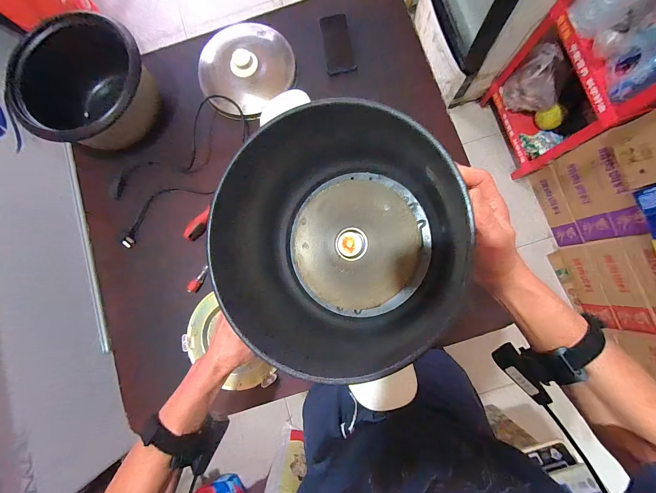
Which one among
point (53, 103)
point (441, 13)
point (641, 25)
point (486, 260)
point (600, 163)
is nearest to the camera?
point (486, 260)

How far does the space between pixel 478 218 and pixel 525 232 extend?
1399mm

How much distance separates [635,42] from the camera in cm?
80.9

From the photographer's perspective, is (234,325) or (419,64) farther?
(419,64)

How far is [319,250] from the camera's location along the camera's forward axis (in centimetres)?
42.9

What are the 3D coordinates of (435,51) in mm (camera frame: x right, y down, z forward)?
(505, -916, 1306)

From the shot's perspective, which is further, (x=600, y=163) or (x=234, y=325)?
(x=600, y=163)

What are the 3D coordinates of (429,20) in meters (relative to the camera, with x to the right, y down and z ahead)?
(0.465, -1.039, 1.282)

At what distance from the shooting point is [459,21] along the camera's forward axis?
1153mm

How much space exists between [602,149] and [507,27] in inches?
21.54

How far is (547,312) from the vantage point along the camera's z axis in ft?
1.01

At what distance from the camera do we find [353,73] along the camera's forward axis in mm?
702

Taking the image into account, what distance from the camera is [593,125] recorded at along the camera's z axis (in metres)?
0.94

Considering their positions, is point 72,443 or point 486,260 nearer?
point 486,260

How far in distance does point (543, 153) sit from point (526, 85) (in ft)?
0.93

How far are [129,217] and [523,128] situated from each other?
1.53m

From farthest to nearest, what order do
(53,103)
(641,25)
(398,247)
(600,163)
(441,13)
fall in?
(441,13) > (600,163) > (641,25) > (53,103) > (398,247)

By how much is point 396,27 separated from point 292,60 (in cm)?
28.1

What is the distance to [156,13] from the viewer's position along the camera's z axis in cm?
153.9

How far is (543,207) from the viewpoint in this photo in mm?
1291

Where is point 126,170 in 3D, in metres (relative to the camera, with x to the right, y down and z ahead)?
(-0.503, -0.190, 0.694)

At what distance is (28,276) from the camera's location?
0.85 meters

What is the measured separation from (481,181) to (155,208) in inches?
28.52
